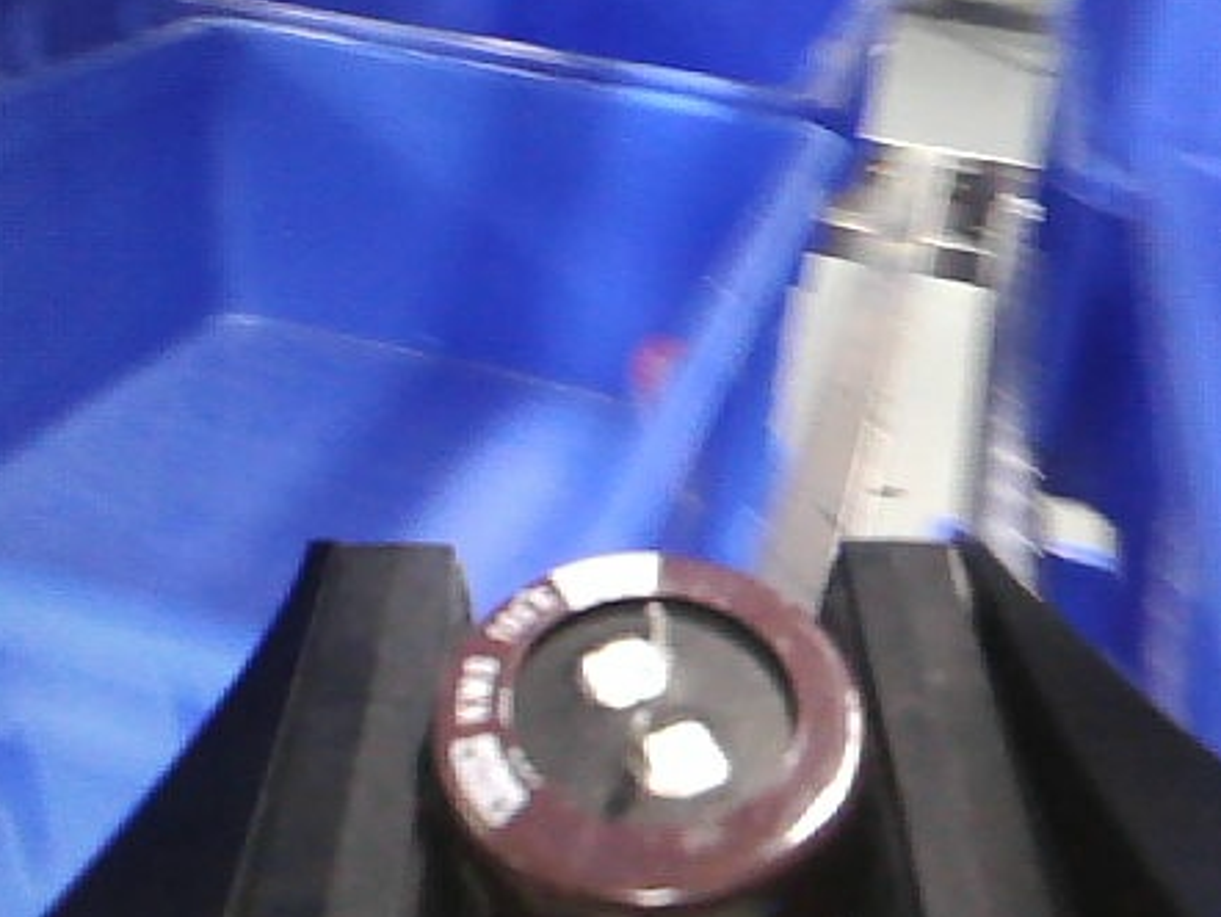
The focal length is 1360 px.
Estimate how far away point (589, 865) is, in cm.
7.7
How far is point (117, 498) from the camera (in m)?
0.566
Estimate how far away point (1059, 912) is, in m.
0.074
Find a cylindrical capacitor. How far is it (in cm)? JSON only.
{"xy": [653, 722], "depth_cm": 8.6}
